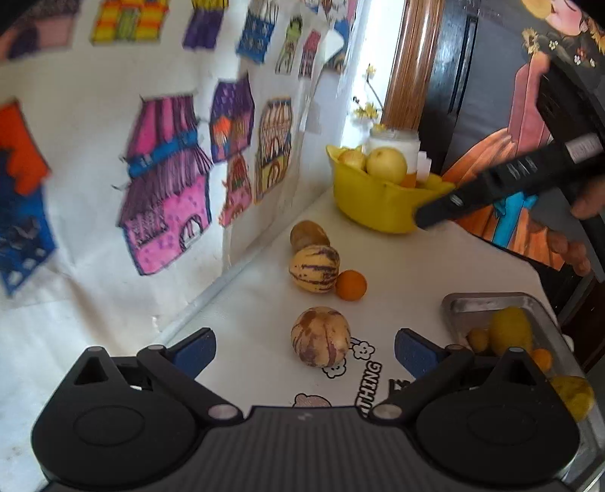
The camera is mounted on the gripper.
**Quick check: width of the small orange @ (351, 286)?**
0.033 meters.

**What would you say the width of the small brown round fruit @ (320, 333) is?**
0.046 meters.

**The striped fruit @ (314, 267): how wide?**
0.050 meters.

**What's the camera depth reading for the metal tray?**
0.309 meters.

